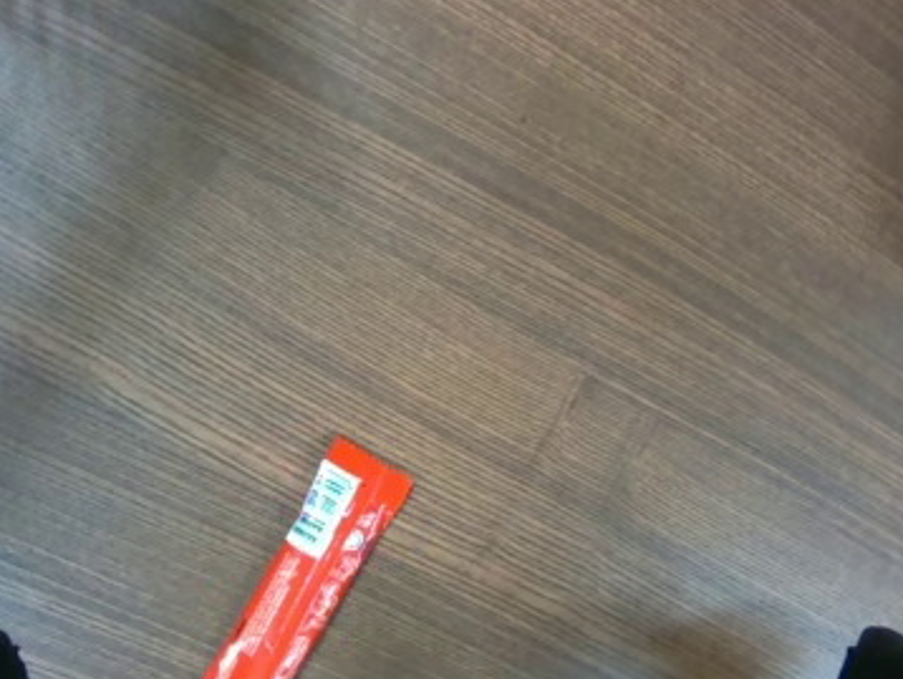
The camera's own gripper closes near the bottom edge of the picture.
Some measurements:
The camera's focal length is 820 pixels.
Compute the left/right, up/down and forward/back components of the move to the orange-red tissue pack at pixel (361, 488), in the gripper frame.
2.9 cm left, then 10.1 cm down, then 19.4 cm forward.

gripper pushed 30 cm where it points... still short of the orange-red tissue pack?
No.

